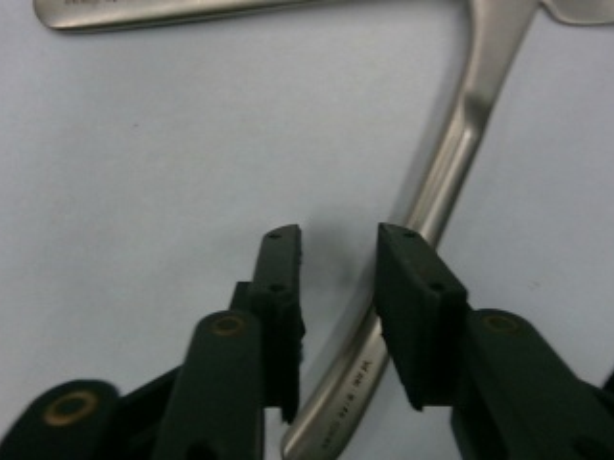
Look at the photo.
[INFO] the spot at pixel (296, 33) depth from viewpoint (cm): 11.0
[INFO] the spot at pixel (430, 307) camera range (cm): 7.1
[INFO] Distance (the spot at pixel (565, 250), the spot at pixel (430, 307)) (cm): 7.3
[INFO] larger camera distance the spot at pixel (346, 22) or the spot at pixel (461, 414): spot at pixel (346, 22)
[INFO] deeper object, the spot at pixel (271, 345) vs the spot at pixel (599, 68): spot at pixel (599, 68)
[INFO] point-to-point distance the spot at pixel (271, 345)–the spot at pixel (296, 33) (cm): 8.2
